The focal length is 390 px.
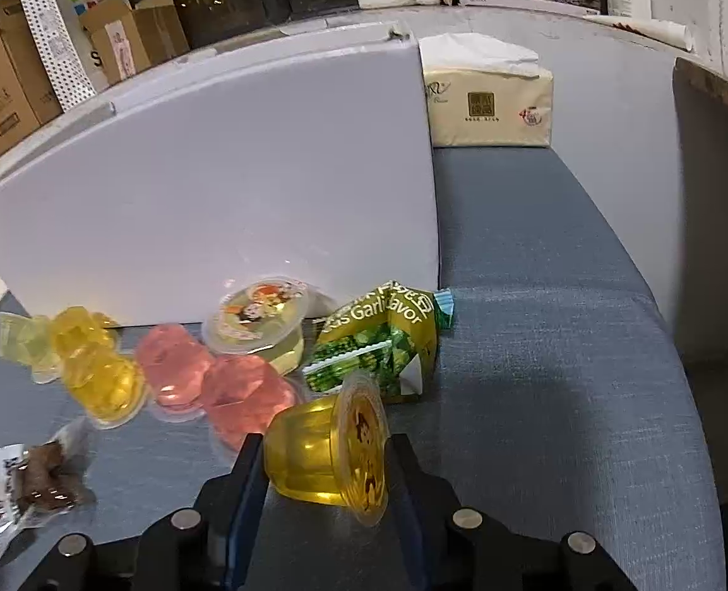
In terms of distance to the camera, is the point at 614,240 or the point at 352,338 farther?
the point at 614,240

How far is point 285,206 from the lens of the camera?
0.489 ft

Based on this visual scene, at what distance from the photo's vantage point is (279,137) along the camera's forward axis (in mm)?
127

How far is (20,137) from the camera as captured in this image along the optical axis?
1.934 ft

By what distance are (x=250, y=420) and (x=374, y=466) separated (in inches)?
2.05

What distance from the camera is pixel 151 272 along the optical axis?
7.13 inches

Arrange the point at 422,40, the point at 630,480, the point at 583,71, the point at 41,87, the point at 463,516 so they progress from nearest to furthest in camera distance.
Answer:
the point at 463,516 < the point at 630,480 < the point at 422,40 < the point at 583,71 < the point at 41,87

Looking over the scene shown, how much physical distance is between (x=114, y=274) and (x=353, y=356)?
146mm

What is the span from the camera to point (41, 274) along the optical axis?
18.7 cm

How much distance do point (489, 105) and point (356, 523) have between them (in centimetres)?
32.2

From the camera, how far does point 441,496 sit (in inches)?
3.33

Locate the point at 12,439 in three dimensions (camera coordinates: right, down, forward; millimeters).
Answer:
(-216, 82, 153)

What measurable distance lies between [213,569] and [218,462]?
0.089 meters

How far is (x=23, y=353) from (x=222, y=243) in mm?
177

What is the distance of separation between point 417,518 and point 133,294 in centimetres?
19.4

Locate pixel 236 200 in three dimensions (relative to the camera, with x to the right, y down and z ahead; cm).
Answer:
(-5.0, -3.9, 14.7)

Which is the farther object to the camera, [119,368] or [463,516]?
[119,368]

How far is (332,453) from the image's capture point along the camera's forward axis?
0.307ft

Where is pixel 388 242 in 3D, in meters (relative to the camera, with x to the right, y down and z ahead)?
(0.010, -0.022, 0.159)

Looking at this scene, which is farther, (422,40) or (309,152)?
(422,40)

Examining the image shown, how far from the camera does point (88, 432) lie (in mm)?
155

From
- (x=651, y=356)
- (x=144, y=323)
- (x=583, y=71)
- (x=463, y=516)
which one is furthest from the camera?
(x=583, y=71)

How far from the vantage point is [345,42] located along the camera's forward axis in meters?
0.265
